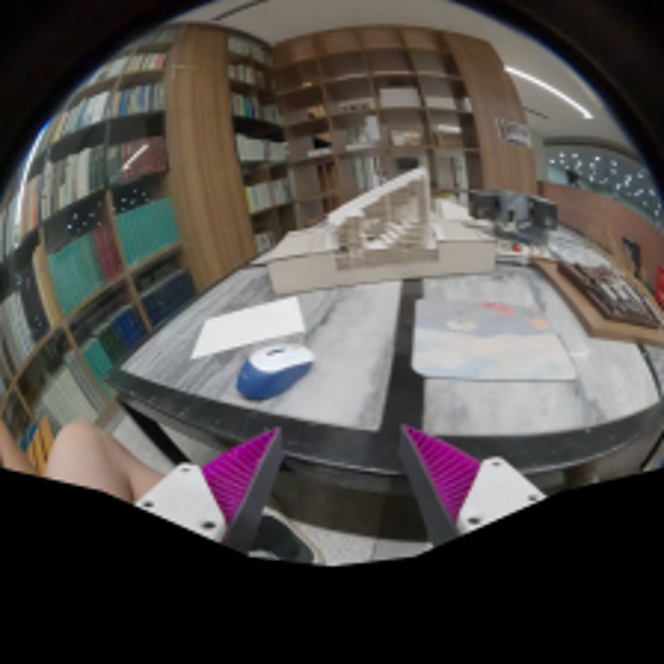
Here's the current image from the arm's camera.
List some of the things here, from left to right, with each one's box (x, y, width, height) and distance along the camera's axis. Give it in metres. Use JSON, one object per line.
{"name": "white paper sheet", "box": [193, 296, 112, 63], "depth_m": 0.483}
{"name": "wooden bookshelf", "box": [219, 30, 101, 225], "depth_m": 2.533}
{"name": "blue and white computer mouse", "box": [237, 344, 77, 56], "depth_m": 0.305}
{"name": "white architectural model", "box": [264, 169, 231, 124], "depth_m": 0.569}
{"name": "pastel mouse pad", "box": [412, 299, 163, 83], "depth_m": 0.356}
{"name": "black computer monitor", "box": [468, 190, 33, 29], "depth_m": 0.710}

